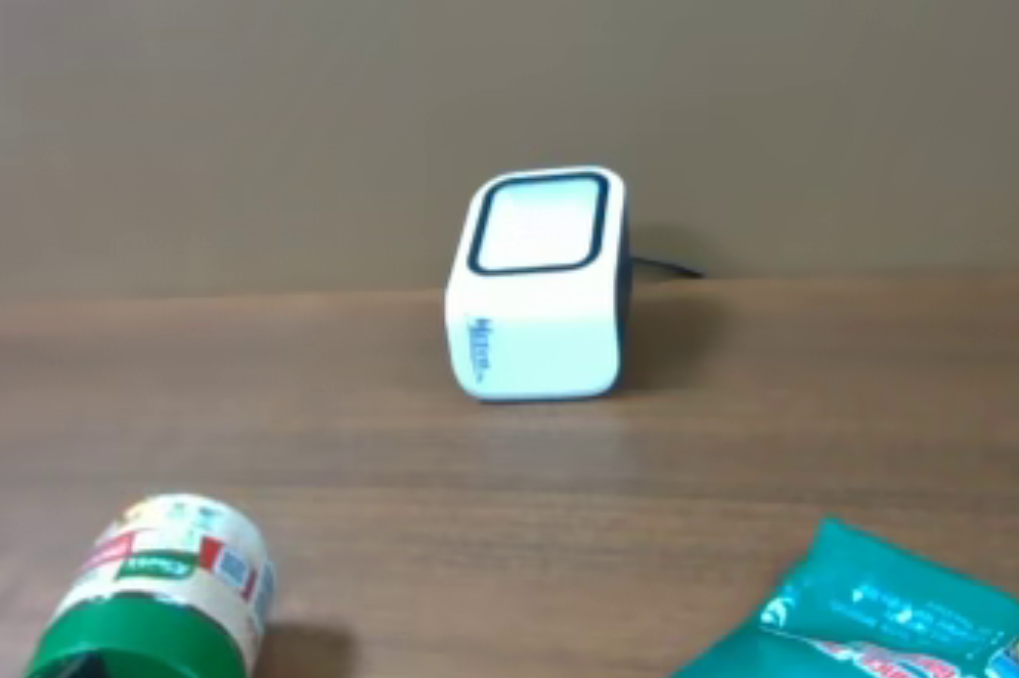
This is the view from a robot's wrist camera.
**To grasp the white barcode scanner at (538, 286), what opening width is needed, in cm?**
Approx. 9.3 cm.

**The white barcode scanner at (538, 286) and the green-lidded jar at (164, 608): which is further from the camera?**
The white barcode scanner.

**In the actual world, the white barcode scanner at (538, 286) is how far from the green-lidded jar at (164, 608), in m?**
Approx. 0.245 m.

